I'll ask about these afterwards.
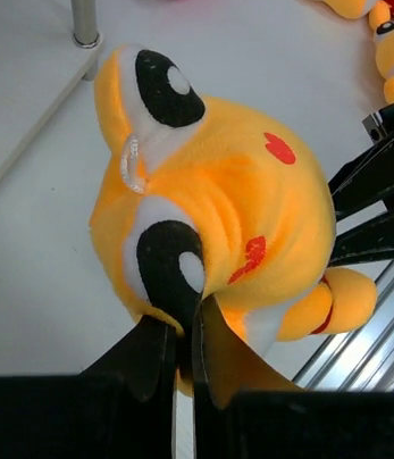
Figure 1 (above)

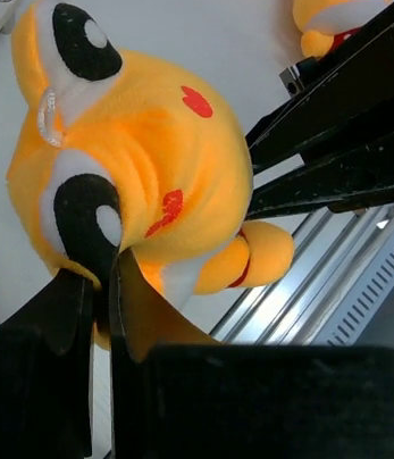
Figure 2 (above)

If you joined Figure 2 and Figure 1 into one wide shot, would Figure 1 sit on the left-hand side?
yes
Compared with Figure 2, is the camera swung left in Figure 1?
yes
